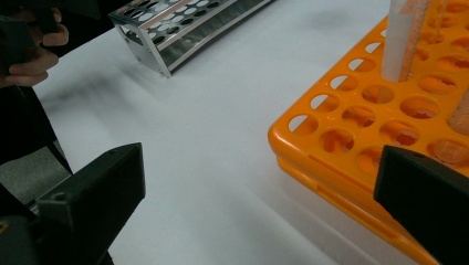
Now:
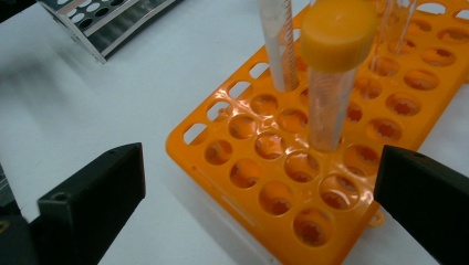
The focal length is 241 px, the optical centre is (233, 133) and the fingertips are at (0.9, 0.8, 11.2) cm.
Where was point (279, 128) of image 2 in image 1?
[406, 114]
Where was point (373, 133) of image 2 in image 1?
out of view
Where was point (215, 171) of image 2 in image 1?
[337, 158]
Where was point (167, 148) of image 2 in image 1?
[271, 140]
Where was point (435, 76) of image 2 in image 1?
out of view
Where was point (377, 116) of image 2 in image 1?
out of view
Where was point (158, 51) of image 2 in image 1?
[225, 64]
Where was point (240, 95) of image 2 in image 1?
[344, 87]
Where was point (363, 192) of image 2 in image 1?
out of view
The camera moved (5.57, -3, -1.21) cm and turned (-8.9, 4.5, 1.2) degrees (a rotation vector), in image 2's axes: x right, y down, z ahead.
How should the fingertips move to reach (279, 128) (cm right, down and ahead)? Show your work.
Same point in image 1: (406, 114)
Lens distortion: small
Without the rotation = (406, 114) rotated by (8.9, -4.5, -1.2) degrees = (382, 74)
Shift in x = 382 - 279 = 103 px
Pixels from centre = 382 - 233 = 149 px
Depth = (focal length * move right - pixels from centre * move ahead) / shift = (241 * 5.57 - 149 * (-1.21)) / 103 = (1342.37 - (-180.29)) / 103 = 1522.66 / 103 = 14.8 cm
Right of the camera = (x - centre x) * depth / focal length = (279 - 233) * 14.8 / 241 = 2.8 cm
Down from the camera = (y - centre y) * depth / focal length = (128 - 133) * 14.8 / 241 = -0.3 cm
Offset = (right, down, depth) - fingertips = (2.8, -0.3, 14.8) - (0.9, 0.8, 11.2) = (1.9, -1.1, 3.6) cm
If I closed now, would that point be between the fingertips? no
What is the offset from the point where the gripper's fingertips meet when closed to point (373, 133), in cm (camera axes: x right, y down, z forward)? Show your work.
Same point in image 1: out of view, so can't triangulate
Estimated depth ≈ 13.7 cm
Right of the camera = (x - centre x) * depth / focal length = (373 - 233) * 13.7 / 241 = 8.0 cm
Down from the camera = (y - centre y) * depth / focal length = (133 - 133) * 13.7 / 241 = 0.0 cm
Offset = (right, down, depth) - fingertips = (8.0, 0.0, 13.7) - (0.9, 0.8, 11.2) = (7.1, -0.8, 2.5) cm
If I closed now, would that point be between the fingertips? no
